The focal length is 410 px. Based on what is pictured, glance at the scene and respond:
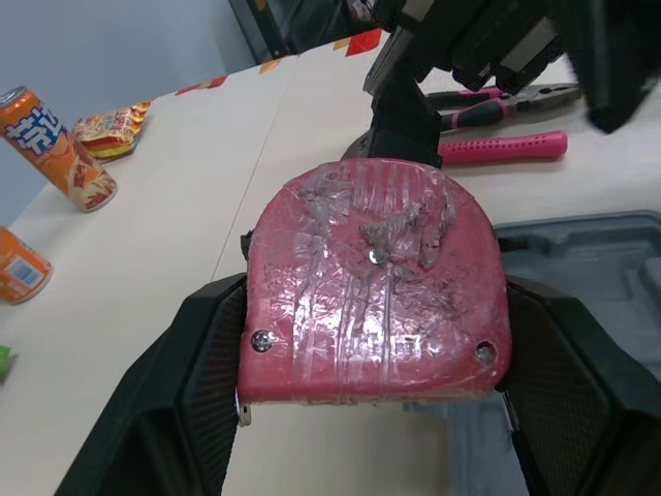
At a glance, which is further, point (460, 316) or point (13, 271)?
point (13, 271)

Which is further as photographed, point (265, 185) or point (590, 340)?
point (265, 185)

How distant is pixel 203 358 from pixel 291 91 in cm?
51.8

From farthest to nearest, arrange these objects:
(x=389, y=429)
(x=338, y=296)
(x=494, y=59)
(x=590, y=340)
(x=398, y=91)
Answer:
(x=389, y=429)
(x=398, y=91)
(x=494, y=59)
(x=338, y=296)
(x=590, y=340)

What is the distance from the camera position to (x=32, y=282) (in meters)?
0.41

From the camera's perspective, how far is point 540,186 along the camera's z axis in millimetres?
285

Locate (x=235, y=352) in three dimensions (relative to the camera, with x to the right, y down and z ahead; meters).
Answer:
(-0.021, 0.022, 0.084)

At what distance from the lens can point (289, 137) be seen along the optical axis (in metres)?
0.45

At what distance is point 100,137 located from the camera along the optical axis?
539 mm

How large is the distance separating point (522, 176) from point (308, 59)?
0.41 metres

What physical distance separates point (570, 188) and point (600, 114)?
0.766 ft

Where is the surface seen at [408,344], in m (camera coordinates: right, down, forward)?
(0.014, 0.019, 0.082)

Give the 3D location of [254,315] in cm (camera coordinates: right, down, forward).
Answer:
(-1.7, 1.4, 8.6)

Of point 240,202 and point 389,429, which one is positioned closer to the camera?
point 389,429

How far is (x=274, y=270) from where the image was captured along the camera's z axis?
9.1 cm

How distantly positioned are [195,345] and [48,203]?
2.094ft

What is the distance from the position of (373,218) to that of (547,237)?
0.617ft

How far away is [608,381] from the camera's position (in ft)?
0.20

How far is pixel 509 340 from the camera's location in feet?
0.28

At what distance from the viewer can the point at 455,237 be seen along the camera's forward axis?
0.09 meters

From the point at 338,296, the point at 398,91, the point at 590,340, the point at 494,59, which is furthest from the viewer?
the point at 398,91

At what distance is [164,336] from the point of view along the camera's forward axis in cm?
7.2

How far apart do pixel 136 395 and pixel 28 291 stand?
45.0cm
